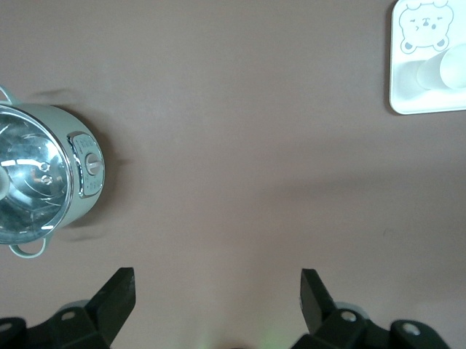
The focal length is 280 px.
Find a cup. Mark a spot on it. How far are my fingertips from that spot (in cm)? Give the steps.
Where the fingertips would meet: pixel (217, 284), depth ~ 16.4 cm
Cup: pixel (442, 72), depth ~ 47.9 cm
Forward = object depth - fingertip depth = 47.9 - 16.4 = 31.5 cm
Right of the fingertips ~ 36.5 cm
Down from the fingertips ~ -24.3 cm
Straight-line distance = sqrt(forward**2 + right**2 + down**2) = sqrt(31.5**2 + 36.5**2 + (-24.3)**2) = 54.0 cm
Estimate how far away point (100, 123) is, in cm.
58.4
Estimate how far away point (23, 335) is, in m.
0.10
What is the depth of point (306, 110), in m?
0.58
